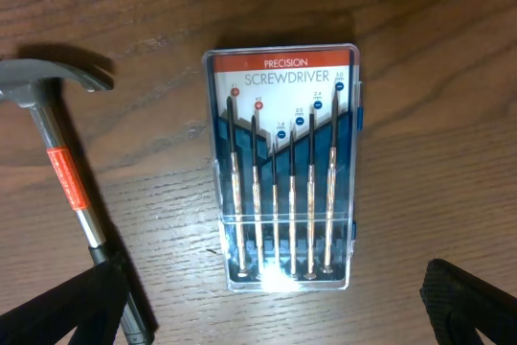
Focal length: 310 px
If the hammer at 18,84 were picked up and set down at the screwdriver-set case at 286,89, which way would it have moved across the image: left or right?
[A] left
[B] right
[B] right

Is the width of the screwdriver-set case at 286,89 small enough for fingers that open to 100 mm?
[A] Yes
[B] No
[A] Yes

